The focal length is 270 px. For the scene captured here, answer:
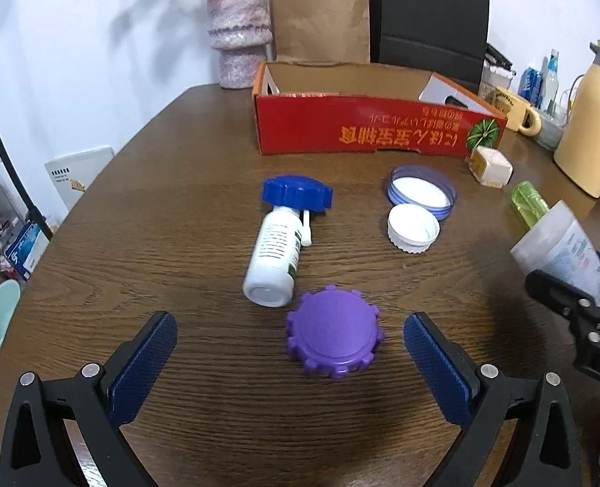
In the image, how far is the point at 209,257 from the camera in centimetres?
18.8

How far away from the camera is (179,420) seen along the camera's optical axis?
11.2 centimetres

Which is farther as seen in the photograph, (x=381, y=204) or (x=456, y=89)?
(x=456, y=89)

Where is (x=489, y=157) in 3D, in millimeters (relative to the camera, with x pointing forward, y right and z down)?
(242, 220, -96)

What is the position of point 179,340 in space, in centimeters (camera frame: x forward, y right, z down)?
(14.4, -7.3, 5.9)

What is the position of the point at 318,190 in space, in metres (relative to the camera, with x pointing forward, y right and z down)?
(0.186, 0.013, -0.037)

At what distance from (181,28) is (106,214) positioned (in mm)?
542

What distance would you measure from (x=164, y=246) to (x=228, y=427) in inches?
5.65

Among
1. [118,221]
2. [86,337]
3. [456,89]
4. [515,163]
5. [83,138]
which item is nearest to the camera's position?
[86,337]

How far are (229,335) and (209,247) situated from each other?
0.07 m

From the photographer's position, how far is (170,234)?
0.20 meters

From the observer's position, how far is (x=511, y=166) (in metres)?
0.23

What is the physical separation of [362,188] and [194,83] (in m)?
0.57

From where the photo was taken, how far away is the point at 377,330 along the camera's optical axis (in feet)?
0.44

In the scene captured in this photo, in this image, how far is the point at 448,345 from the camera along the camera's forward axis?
0.262 feet

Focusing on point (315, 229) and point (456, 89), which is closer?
point (315, 229)

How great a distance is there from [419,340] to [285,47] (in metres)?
0.59

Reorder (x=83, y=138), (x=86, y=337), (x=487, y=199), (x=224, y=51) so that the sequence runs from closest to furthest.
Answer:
(x=86, y=337) < (x=487, y=199) < (x=224, y=51) < (x=83, y=138)

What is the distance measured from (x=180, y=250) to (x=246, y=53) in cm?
45.0

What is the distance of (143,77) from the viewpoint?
0.53 meters

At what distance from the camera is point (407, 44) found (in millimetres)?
396

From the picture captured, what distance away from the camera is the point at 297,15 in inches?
15.99

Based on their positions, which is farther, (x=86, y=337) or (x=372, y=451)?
(x=86, y=337)
